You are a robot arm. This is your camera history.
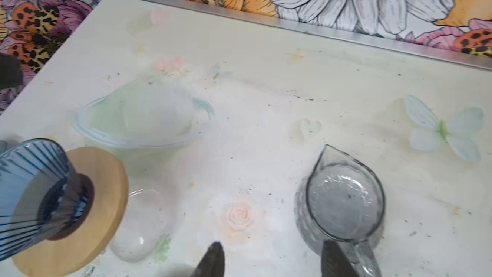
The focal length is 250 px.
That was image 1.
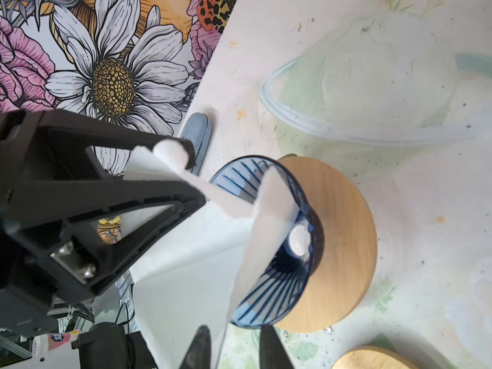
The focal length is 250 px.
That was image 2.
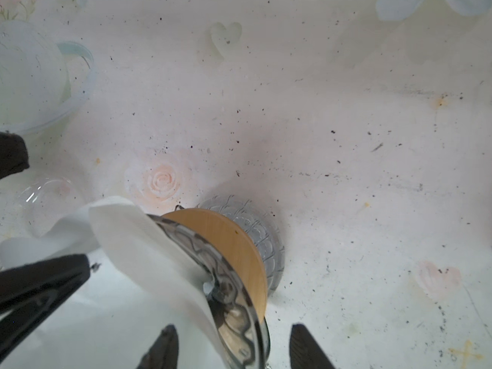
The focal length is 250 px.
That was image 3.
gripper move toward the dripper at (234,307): Right by 0.1 in, then up by 0.0 in, then forward by 0.5 in
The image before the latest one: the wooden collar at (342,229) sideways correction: Right by 2.8 in
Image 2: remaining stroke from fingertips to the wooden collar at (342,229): 3.0 in
